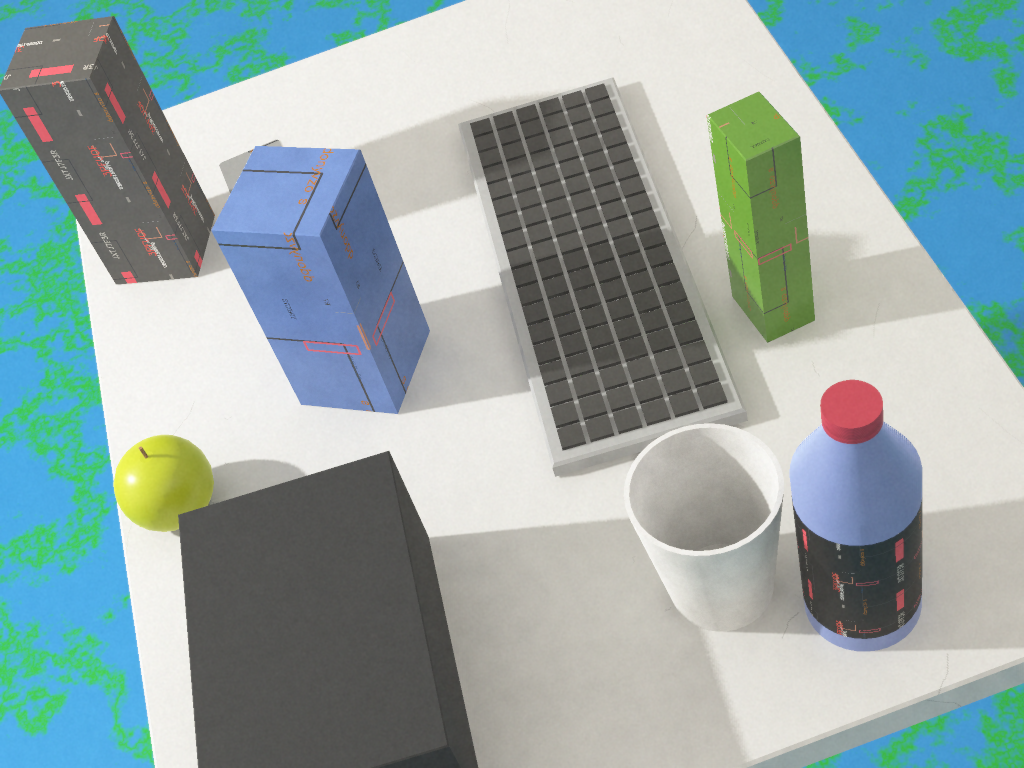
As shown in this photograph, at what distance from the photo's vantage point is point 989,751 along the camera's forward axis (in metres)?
1.673

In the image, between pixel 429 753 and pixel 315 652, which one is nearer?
pixel 429 753

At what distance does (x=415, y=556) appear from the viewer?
864 mm

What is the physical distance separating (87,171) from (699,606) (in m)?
0.552

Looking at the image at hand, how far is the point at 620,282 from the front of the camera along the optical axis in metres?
1.047

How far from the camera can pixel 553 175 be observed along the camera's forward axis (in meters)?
1.130

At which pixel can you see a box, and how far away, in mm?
(324, 276), 932 mm

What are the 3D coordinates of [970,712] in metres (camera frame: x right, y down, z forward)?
(0.523, 0.375, 1.706)

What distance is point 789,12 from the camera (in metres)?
2.543

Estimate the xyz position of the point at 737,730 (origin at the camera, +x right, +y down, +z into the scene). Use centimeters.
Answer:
(12.6, 19.4, 83.9)

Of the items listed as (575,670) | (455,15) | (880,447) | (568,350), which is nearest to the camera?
(880,447)

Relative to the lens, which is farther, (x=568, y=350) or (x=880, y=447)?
(x=568, y=350)

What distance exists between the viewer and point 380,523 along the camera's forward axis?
860 millimetres

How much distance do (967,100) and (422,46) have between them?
1304 millimetres

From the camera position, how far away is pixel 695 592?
0.836 metres

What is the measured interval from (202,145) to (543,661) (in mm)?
597

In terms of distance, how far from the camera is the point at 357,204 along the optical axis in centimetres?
94.7

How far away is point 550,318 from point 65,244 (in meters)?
1.719
